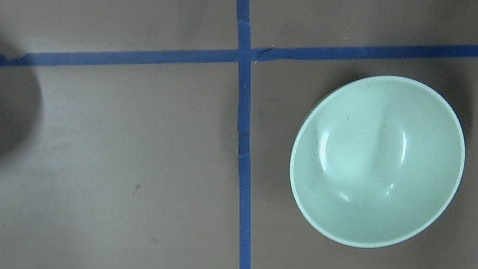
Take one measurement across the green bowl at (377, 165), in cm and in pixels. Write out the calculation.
Physical span: about 13.3 cm
Edge pixels: (290, 161), (464, 161)
Apparent span = 464 - 290 = 174 px
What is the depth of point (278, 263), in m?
0.441
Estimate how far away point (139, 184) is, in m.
0.410
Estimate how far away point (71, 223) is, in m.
0.418
